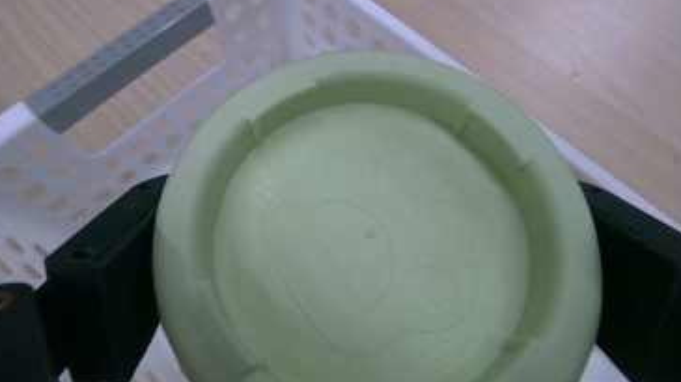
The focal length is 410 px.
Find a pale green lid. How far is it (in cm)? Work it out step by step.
Location: (375, 239)
Edges: (157, 219), (590, 219)
Size in the image = 590 − 157 = 433 px
True size ≈ 7.7 cm
Depth = focal length × true size / size in the image = 410 × 7.7 / 433 = 7.3 cm
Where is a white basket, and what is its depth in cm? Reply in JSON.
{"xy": [112, 53], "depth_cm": 15.8}
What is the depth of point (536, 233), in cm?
7.5
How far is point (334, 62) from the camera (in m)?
0.085
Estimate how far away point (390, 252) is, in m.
0.076
